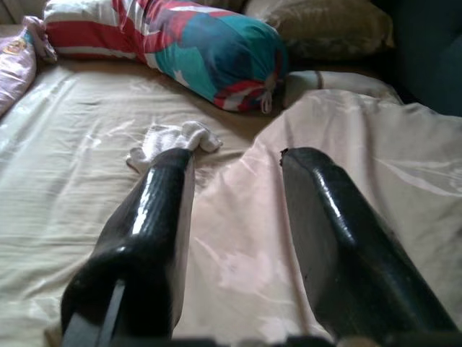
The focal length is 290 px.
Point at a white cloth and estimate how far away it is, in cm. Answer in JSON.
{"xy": [193, 135], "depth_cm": 61.8}
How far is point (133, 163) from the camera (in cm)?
59.5
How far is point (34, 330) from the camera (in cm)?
37.2
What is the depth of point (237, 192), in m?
0.398
